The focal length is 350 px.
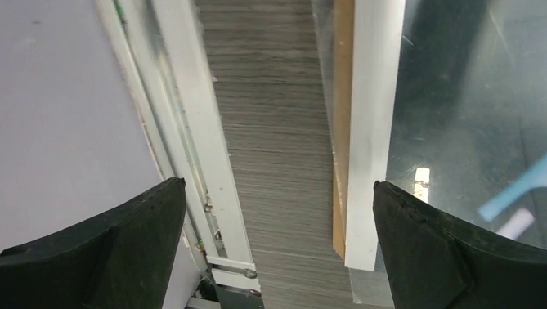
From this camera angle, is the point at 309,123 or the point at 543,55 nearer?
the point at 543,55

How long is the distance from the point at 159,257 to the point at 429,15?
0.401 feet

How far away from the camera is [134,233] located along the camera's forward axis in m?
0.101

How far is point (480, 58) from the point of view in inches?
4.74

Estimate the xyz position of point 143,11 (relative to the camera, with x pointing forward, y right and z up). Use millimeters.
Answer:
(167, -62, 68)

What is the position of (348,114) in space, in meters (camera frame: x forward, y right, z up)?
(0.149, 0.032, 0.017)

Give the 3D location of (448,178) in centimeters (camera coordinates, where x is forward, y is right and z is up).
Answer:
(15.3, 7.7, -1.1)

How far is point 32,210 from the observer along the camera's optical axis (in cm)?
18.4

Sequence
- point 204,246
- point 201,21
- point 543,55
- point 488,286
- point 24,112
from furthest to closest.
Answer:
point 204,246
point 24,112
point 201,21
point 543,55
point 488,286

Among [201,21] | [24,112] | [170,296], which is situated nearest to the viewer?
[201,21]

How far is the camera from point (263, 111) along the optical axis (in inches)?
6.51

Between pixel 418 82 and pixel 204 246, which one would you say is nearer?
pixel 418 82

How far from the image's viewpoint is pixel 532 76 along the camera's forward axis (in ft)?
0.390

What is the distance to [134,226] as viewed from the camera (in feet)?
0.330

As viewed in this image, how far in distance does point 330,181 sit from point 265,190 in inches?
1.52

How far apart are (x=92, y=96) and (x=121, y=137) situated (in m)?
0.036

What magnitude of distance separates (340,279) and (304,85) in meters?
0.138

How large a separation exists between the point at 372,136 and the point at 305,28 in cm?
5.3

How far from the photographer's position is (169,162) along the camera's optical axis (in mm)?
250

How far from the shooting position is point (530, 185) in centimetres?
14.4

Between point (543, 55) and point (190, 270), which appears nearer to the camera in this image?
point (543, 55)

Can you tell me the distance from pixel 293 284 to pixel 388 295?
0.208 feet

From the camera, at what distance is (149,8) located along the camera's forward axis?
164mm
